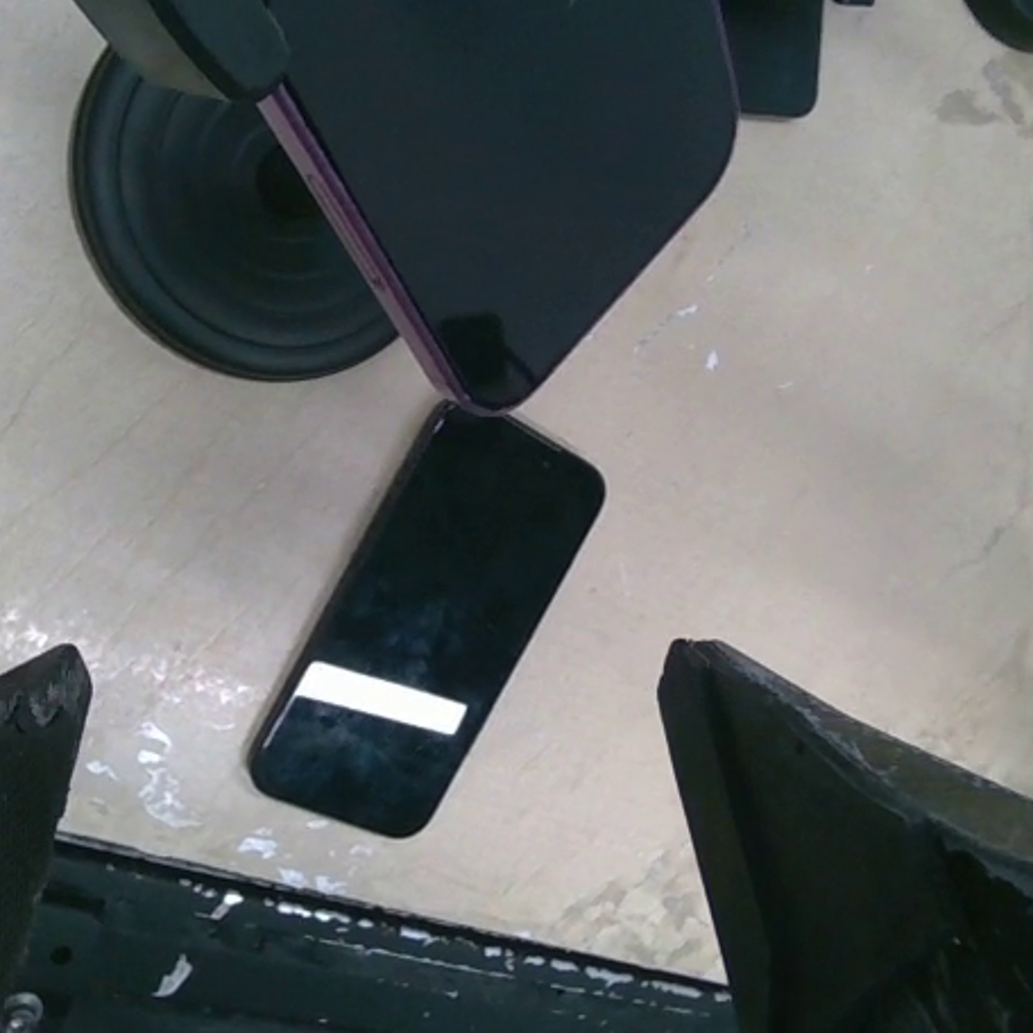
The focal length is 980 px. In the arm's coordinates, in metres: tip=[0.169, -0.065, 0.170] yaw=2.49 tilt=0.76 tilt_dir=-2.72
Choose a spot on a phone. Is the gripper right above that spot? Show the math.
Phone: at (499, 150)
Spot straight below the gripper: (196, 492)
Offset right in the picture ≈ 0.011 m
Offset up in the picture ≈ 0.073 m
Picture right, in the arm's axes = (cos(yaw), sin(yaw)) = (cos(2.49), sin(2.49)) = (-0.795, 0.606)
Picture up, in the arm's axes = (-sin(yaw), cos(yaw)) = (-0.606, -0.795)
Move = offset right * picture right + offset up * picture up = 0.011 * (-0.795, 0.606) + 0.073 * (-0.606, -0.795) = (-0.053, -0.051) m
New position = tip + move = (0.169, -0.065) + (-0.053, -0.051) = (0.116, -0.116) m
Length of the move = sqrt((-0.053)^2 + (-0.051)^2) = 0.074 m
Lined up (within 0.02 m)? 0.074 >= 0.02, so no
